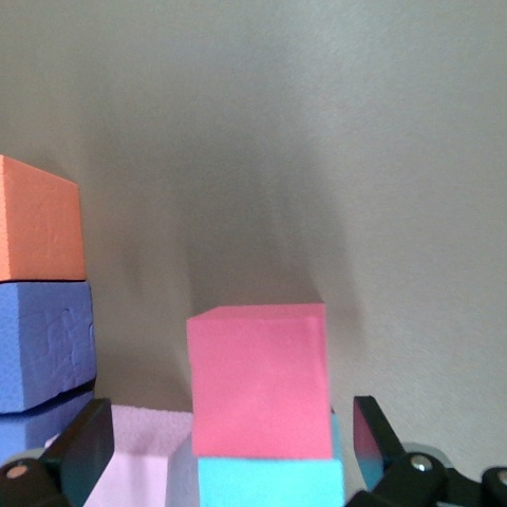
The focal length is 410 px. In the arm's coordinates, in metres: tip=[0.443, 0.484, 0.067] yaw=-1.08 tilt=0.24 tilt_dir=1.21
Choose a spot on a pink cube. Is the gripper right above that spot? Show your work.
Pink cube: pixel (257, 358)
Spot straight below the gripper: (234, 403)
Offset right in the picture ≈ 0.010 m
Offset up in the picture ≈ 0.019 m
Picture right, in the arm's axes = (cos(yaw), sin(yaw)) = (cos(-1.08), sin(-1.08)) = (0.471, -0.882)
Picture up, in the arm's axes = (-sin(yaw), cos(yaw)) = (0.882, 0.471)
Move = offset right · picture right + offset up · picture up = 0.010 · (0.471, -0.882) + 0.019 · (0.882, 0.471) = (0.021, 0.000) m
New position = tip + move = (0.443, 0.484) + (0.021, 0.000) = (0.464, 0.484) m
Distance to move = √(0.021² + 0.000²) = 0.021 m
Lined up (within 0.02 m)? 0.021 ≥ 0.02, so no
